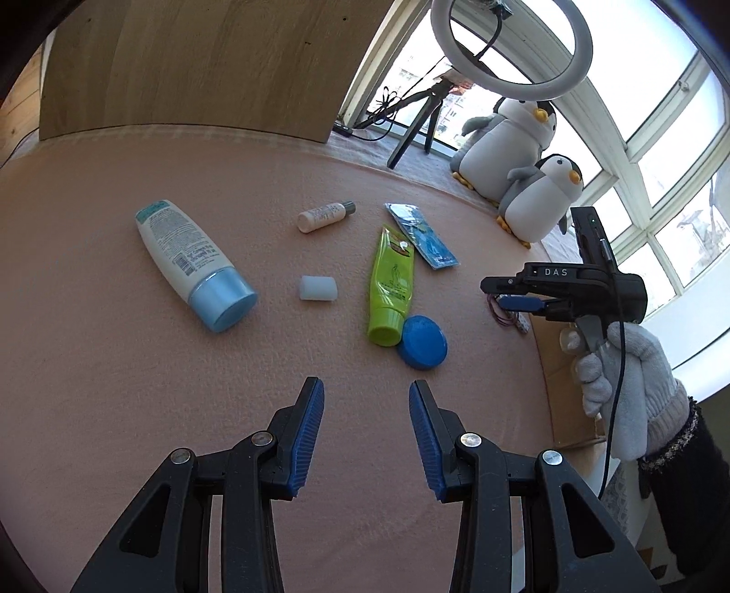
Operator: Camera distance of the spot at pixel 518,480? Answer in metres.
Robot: roughly 0.061m
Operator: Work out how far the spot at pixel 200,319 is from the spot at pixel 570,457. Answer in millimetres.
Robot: roughly 449mm
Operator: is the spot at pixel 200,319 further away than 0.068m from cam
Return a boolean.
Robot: true
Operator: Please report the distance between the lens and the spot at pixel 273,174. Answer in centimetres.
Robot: roughly 29.1cm
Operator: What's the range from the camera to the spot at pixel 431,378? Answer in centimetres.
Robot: roughly 24.0cm
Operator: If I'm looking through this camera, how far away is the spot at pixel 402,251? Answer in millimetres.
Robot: roughly 296mm
